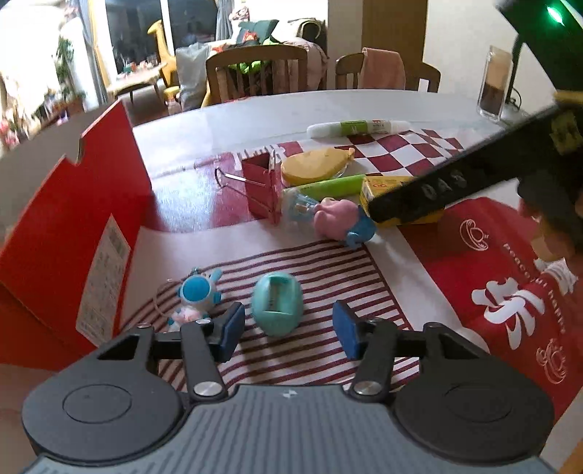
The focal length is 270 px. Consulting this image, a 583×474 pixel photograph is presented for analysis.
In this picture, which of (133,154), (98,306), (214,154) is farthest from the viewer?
(214,154)

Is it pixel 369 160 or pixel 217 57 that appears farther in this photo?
pixel 217 57

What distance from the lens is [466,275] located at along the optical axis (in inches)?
6.90

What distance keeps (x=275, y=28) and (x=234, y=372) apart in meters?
2.529

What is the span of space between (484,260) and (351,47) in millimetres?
2096

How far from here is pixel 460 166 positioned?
115 millimetres

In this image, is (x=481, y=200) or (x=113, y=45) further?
(x=113, y=45)

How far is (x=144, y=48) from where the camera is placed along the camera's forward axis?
308.4cm

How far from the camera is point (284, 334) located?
0.145 metres

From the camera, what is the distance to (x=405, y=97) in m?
0.467

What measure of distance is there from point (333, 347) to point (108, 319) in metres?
0.144

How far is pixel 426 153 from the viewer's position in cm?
27.9

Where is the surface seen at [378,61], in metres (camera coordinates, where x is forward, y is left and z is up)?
(0.759, -0.309, 0.633)

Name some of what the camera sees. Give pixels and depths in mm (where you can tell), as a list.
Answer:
- open red cardboard box (73, 226): 122 mm
- glass (494, 84)
- teal pencil sharpener (278, 305): 148 mm
- yellow box (383, 184)
- blue astronaut keychain (199, 292): 159 mm
- red binder clip (261, 190): 206 mm

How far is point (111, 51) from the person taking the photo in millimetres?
2840

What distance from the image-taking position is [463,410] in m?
0.043

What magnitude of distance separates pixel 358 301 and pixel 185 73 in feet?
7.863

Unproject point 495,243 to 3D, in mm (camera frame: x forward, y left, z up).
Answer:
(193, -183, 0)
